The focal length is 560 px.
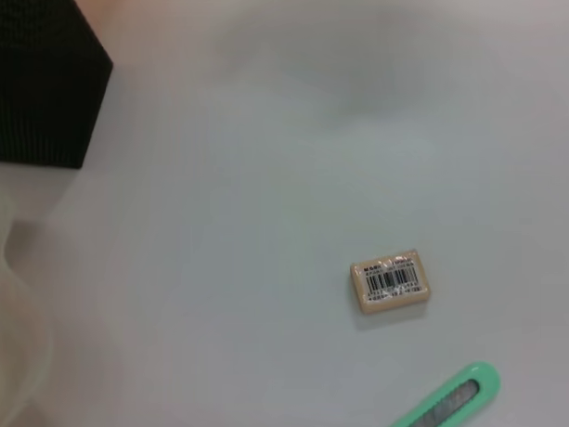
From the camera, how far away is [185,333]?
0.274 metres

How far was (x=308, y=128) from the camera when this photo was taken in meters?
0.309

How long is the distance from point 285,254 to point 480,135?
0.119 metres

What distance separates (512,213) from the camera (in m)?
0.279

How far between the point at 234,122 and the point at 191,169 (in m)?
0.036

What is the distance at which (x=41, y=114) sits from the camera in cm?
27.0

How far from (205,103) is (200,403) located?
0.532 ft

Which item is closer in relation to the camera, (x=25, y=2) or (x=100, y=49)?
(x=25, y=2)

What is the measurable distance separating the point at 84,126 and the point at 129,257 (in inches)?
3.06

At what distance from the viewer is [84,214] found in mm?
304

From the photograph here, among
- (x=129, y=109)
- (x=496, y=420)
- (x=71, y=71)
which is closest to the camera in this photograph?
(x=496, y=420)

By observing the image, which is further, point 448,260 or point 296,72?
point 296,72

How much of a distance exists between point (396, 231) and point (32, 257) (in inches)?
7.45

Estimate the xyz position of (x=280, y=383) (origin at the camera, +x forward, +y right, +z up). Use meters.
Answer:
(0.260, -0.002, -0.078)

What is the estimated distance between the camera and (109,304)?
283 mm

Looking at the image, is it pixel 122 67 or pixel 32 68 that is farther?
pixel 122 67

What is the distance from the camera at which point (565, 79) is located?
30.3cm

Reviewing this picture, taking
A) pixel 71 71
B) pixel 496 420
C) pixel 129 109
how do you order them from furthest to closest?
1. pixel 129 109
2. pixel 71 71
3. pixel 496 420

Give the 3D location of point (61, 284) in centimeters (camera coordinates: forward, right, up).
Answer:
(29.0, -11.4, -3.6)

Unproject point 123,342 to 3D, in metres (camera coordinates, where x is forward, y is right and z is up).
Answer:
(0.275, -0.078, -0.063)

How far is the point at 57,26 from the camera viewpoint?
27.3 cm

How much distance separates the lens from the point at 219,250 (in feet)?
0.944

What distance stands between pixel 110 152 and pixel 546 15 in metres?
0.255
